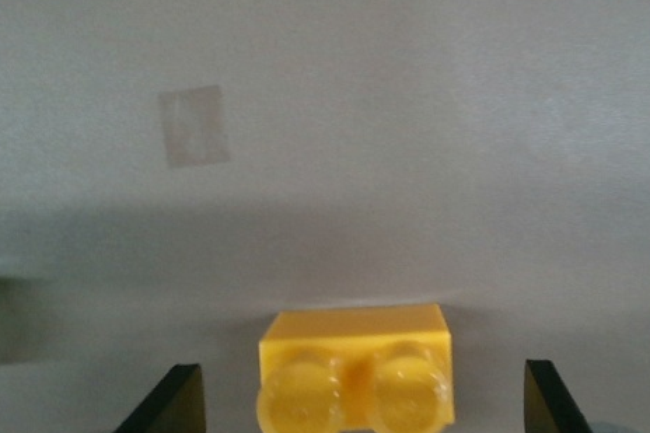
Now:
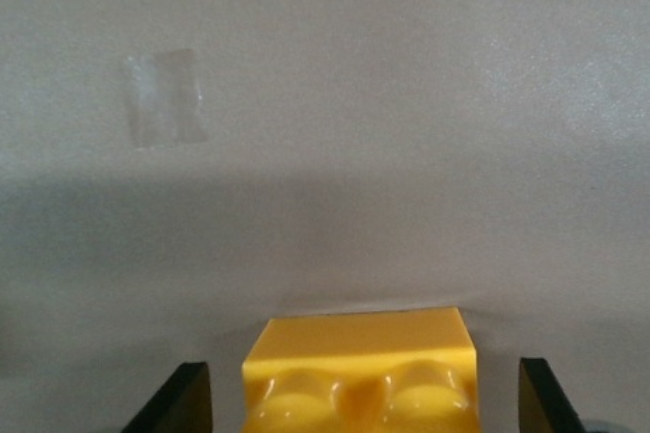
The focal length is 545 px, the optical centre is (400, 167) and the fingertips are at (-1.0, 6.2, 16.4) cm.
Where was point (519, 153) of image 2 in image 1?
[490, 174]
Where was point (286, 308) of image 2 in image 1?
[294, 303]
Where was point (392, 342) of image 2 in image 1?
[382, 328]
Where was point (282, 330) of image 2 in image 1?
[291, 318]
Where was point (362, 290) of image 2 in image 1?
[357, 289]
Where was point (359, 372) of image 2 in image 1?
[354, 350]
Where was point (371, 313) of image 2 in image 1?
[366, 307]
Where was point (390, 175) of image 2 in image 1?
[382, 191]
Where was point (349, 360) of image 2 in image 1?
[346, 340]
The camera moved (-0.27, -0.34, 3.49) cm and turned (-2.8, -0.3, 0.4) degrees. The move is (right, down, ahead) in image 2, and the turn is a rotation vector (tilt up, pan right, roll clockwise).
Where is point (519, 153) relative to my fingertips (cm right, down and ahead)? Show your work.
Match in image 1: (490, 174)
Lens distortion: small
With the camera's turn undone = (490, 174) rotated by (2.8, 0.3, -0.4) degrees = (493, 147)
Shift in x = 493 − 519 = -26 px
Pixels from centre = 493 − 400 = 93 px
Depth = (focal length × move right − pixels from centre × move ahead) / shift = (545 × (-0.27) − 93 × 3.49) / (-26) = (-147.15 − 324.57) / (-26) = -471.72 / (-26) = 18.1 cm
Right of the camera = (x − centre x) × depth / focal length = (519 − 400) × 18.1 / 545 = 4.0 cm
Down from the camera = (y − centre y) × depth / focal length = (153 − 167) × 18.1 / 545 = -0.5 cm
From the fingertips = (right, down, depth) − fingertips = (4.0, -0.5, 18.1) − (-1.0, 6.2, 16.4) = (5.0, -6.7, 1.7) cm
If I closed now, would that point be between the fingertips? no
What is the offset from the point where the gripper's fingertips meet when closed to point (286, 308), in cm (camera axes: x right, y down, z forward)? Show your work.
Match in image 1: (294, 303)
Lens distortion: small
With the camera's turn undone = (294, 303) rotated by (2.8, 0.3, -0.4) degrees = (299, 276)
Shift in y = 276 − 308 = -32 px
Pixels from centre = 276 − 167 = 109 px
Depth = (focal length × move down − pixels from centre × move ahead) / shift = (545 × (-0.34) − 109 × 3.49) / (-32) = (-185.3 − 380.41) / (-32) = -565.71 / (-32) = 17.7 cm
Right of the camera = (x − centre x) × depth / focal length = (286 − 400) × 17.7 / 545 = -3.7 cm
Down from the camera = (y − centre y) × depth / focal length = (308 − 167) × 17.7 / 545 = 4.6 cm
From the fingertips = (right, down, depth) − fingertips = (-3.7, 4.6, 17.7) − (-1.0, 6.2, 16.4) = (-2.7, -1.6, 1.3) cm
If I closed now, would that point be between the fingertips? maybe
